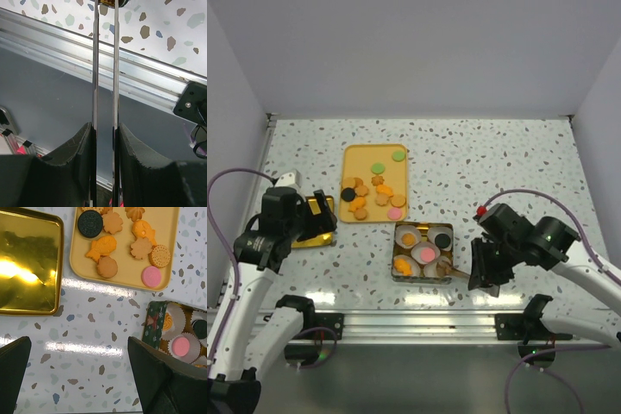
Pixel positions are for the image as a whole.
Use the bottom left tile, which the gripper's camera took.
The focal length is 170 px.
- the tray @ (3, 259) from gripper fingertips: 21.9 cm
